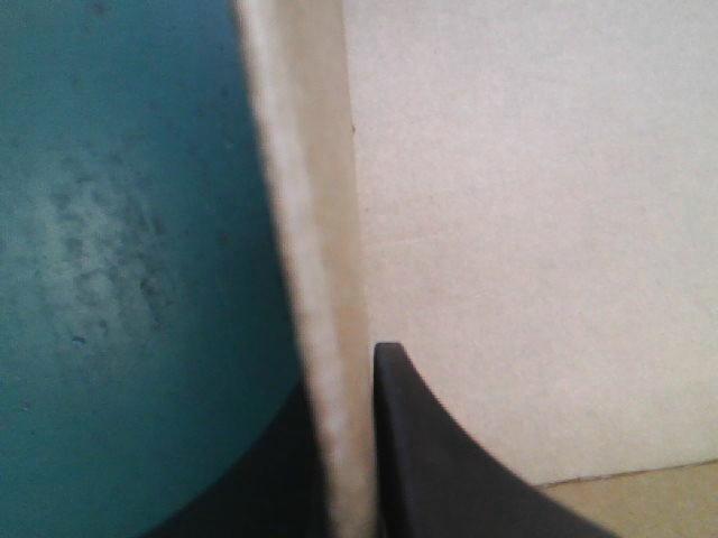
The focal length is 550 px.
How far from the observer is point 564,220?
0.601 ft

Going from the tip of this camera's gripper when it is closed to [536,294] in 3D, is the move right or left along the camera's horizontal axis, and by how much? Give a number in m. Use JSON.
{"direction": "right", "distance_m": 0.060}

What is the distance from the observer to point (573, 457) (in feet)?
0.67

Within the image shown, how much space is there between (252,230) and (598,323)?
0.401 ft

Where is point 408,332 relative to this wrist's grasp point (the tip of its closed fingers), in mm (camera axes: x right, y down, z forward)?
(17, -1, 64)

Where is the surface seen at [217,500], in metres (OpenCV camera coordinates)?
(-0.016, 0.031, 0.066)

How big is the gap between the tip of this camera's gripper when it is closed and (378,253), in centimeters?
6.5

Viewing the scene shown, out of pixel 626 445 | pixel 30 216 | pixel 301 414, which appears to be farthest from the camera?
pixel 626 445

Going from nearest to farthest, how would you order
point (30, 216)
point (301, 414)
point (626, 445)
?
1. point (301, 414)
2. point (30, 216)
3. point (626, 445)

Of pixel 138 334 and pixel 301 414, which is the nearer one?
pixel 301 414

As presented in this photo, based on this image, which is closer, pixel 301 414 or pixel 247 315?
pixel 301 414

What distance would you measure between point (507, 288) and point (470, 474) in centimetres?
12.3

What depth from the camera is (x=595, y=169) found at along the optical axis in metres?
0.18

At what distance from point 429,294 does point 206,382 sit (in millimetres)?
78

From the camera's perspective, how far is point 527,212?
0.18 m

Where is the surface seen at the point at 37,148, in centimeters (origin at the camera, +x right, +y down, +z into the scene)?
(-9.0, -2.7, 16.0)

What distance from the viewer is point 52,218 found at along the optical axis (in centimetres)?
16.5

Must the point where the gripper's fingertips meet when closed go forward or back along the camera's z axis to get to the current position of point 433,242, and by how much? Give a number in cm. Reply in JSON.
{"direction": "forward", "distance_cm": 6.0}

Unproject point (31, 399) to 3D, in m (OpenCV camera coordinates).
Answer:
(-0.103, 0.051, 0.179)

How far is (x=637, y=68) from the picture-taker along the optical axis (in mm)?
173

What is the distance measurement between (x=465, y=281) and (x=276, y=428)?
0.366 feet

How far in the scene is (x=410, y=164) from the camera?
173 millimetres

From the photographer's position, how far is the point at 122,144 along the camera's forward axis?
16.1cm

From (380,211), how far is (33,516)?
0.16 meters

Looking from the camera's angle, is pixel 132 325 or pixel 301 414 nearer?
pixel 301 414

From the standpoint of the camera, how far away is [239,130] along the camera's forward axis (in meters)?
0.16

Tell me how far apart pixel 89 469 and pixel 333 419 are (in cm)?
13.9
